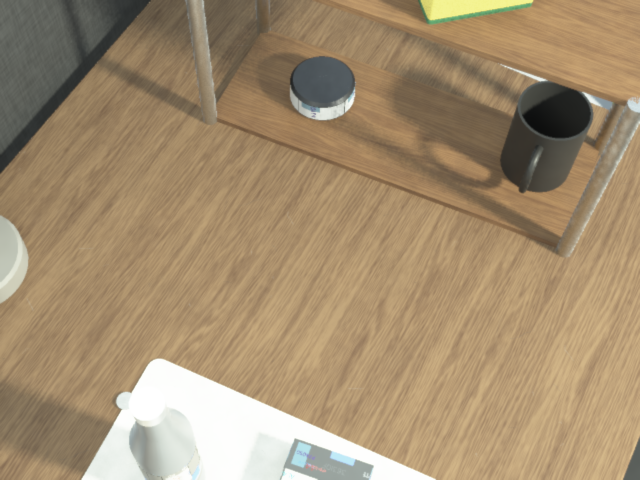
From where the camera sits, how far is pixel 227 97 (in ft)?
4.08

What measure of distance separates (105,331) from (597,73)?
60.6cm

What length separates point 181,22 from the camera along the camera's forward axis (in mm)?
1318

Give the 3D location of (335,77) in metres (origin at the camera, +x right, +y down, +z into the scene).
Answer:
(0.020, -0.211, 1.219)

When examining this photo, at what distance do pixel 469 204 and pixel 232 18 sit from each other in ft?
1.44

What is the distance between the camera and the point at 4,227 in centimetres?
110.8

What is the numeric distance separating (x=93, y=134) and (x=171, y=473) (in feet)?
1.69

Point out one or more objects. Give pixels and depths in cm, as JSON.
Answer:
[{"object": "mug", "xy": [538, 150], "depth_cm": 109.3}]

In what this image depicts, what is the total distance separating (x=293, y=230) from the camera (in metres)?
1.16

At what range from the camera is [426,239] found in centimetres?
115.2

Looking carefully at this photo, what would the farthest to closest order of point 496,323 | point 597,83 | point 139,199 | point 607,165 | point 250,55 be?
1. point 250,55
2. point 139,199
3. point 496,323
4. point 607,165
5. point 597,83

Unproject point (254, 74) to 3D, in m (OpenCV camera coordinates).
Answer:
(-0.088, -0.222, 1.263)

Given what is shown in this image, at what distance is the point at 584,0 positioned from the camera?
96.2cm

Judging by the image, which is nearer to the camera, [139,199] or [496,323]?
[496,323]

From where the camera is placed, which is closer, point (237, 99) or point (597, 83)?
point (597, 83)

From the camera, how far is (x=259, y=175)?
119.4 cm

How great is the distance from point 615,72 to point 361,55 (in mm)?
453

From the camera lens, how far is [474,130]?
122.4cm
